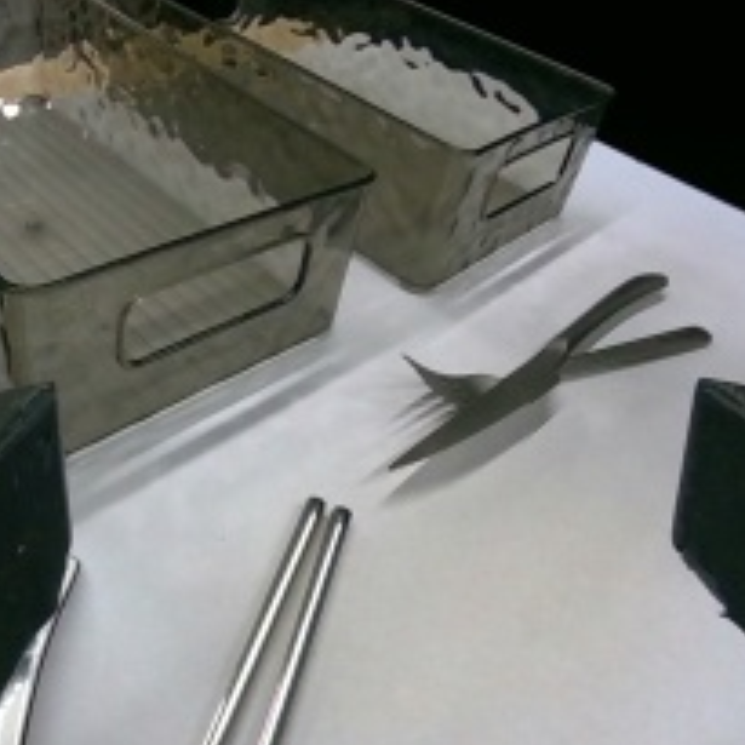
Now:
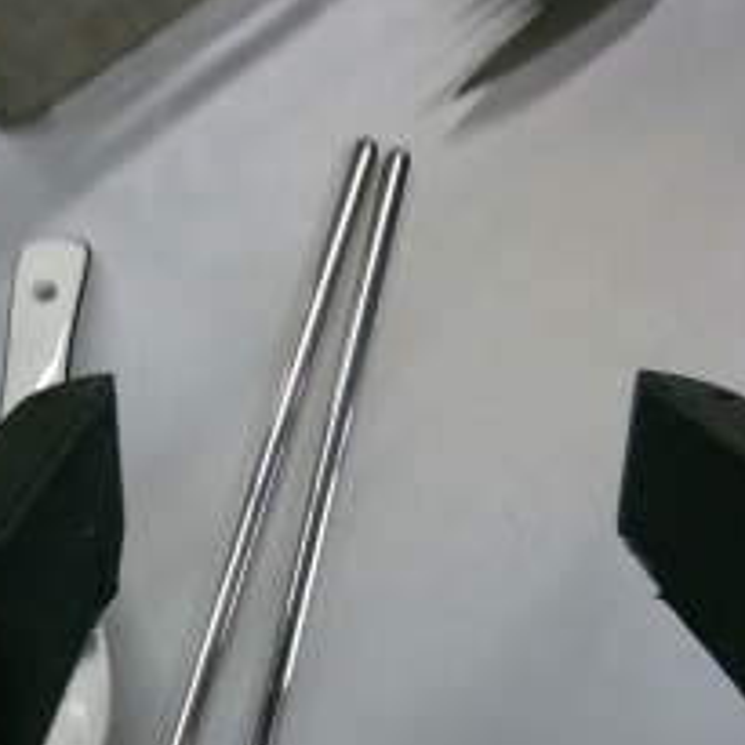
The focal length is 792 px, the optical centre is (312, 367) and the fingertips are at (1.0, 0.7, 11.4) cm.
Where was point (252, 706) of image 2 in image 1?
out of view
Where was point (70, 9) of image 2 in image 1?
[98, 386]
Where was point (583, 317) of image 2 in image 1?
[497, 656]
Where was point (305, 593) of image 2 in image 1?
out of view
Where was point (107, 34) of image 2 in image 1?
[121, 407]
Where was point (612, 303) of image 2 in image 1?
[522, 645]
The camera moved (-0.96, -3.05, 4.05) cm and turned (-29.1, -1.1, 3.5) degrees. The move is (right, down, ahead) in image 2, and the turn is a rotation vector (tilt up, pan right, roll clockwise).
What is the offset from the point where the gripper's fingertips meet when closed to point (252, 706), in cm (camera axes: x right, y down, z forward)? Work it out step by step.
Match in image 1: out of view, so can't triangulate
Depth by eye ≈ 17.1 cm
Right of the camera = (x - centre x) * depth / focal length = (252 - 312) * 17.1 / 792 = -1.3 cm
Down from the camera = (y - centre y) * depth / focal length = (706 - 367) * 17.1 / 792 = 7.3 cm
Offset = (right, down, depth) - fingertips = (-1.3, 7.3, 17.1) - (1.0, 0.7, 11.4) = (-2.3, 6.6, 5.7) cm
If I closed now, would that point be between the fingertips? no
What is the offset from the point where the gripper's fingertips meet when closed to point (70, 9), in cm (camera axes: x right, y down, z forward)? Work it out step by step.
Match in image 1: (98, 386)
Lens distortion: small
Without the rotation = (98, 386) rotated by (29.1, 1.1, -3.5) degrees = (77, -33)
Parallax in y = -33 - 9 = -42 px
Pixels from centre = -33 - 367 = -400 px
Depth = (focal length * move down - pixels from centre * move ahead) / parallax = (792 * (-3.05) - (-400) * 4.05) / (-42) = (-2415.6 - (-1620)) / (-42) = -795.6 / (-42) = 18.9 cm
Right of the camera = (x - centre x) * depth / focal length = (70 - 312) * 18.9 / 792 = -5.8 cm
Down from the camera = (y - centre y) * depth / focal length = (9 - 367) * 18.9 / 792 = -8.5 cm
Offset = (right, down, depth) - fingertips = (-5.8, -8.5, 18.9) - (1.0, 0.7, 11.4) = (-6.8, -9.2, 7.5) cm
If I closed now, would that point be between the fingertips? no
